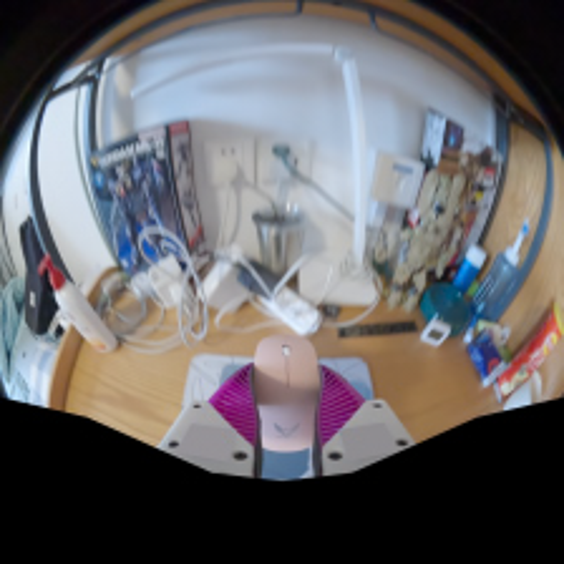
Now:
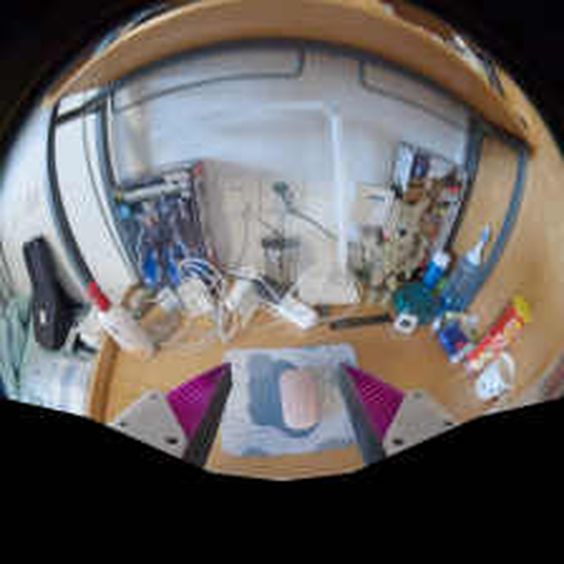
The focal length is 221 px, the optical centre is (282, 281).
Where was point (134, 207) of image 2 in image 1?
[109, 174]
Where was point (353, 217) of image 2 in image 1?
[374, 193]
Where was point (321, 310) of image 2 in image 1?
[327, 312]
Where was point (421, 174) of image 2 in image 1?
[456, 146]
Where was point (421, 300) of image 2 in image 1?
[452, 306]
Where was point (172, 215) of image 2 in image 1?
[146, 181]
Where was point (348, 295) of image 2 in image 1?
[364, 294]
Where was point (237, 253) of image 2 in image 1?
[228, 232]
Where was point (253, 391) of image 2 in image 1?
hidden
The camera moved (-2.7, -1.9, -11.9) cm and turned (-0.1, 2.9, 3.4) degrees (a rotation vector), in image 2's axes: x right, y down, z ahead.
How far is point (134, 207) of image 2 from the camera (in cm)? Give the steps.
Match in image 1: (109, 174)
Lens distortion: too large to triangulate
Estimated depth ≈ 35.6 cm
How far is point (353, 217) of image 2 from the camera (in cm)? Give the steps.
Match in image 1: (374, 193)
Lens distortion: too large to triangulate
Estimated depth ≈ 45.1 cm
